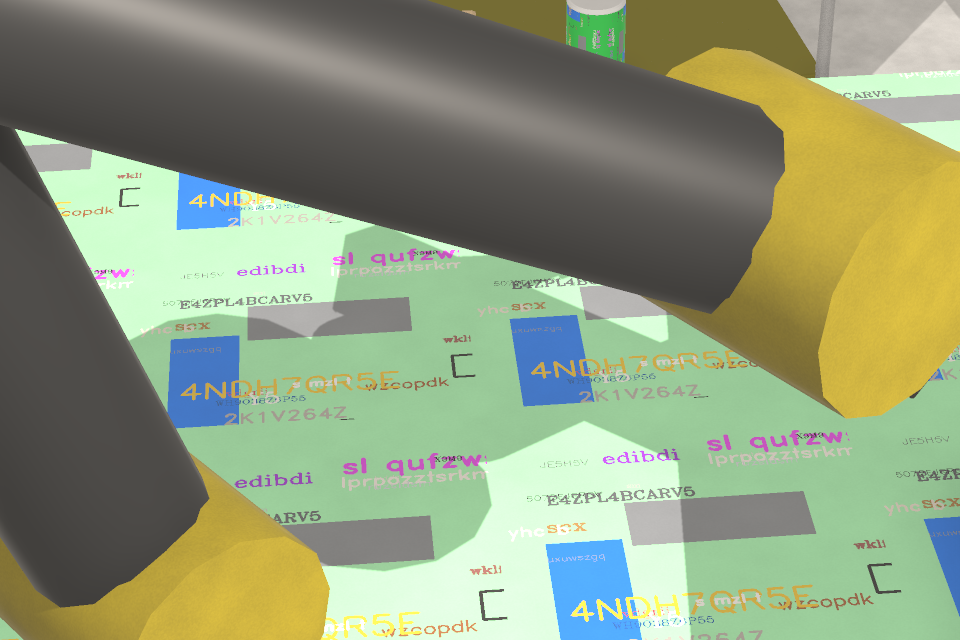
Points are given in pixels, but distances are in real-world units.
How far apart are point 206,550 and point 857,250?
0.219 m

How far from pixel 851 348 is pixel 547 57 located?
119mm

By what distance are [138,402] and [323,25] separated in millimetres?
147

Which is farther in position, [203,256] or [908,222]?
[203,256]

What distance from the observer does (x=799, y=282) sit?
23.96 inches

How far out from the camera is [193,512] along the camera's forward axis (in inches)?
26.98

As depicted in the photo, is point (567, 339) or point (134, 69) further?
point (567, 339)

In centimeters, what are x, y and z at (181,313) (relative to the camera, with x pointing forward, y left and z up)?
(100.8, 13.5, 0.3)

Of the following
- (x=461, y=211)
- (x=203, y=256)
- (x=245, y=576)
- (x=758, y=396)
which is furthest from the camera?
(x=203, y=256)

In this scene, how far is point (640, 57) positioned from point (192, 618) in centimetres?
225.1

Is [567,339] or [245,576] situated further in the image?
[567,339]

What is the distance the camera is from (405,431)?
0.937m

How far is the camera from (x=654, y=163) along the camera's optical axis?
60.1 cm

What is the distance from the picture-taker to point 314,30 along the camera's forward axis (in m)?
0.558

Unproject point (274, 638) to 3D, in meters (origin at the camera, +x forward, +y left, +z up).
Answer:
(0.711, 0.066, -0.102)

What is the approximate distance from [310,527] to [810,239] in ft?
1.111

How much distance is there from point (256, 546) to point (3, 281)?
0.139 metres

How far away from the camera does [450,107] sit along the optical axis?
574 mm

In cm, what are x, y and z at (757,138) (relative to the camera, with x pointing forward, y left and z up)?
(62.1, -7.7, 5.1)

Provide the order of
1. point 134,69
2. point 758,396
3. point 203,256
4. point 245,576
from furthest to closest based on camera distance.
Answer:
point 203,256, point 758,396, point 245,576, point 134,69

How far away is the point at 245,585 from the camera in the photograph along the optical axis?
69.0 cm

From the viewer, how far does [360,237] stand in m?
1.055

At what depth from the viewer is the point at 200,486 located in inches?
27.31
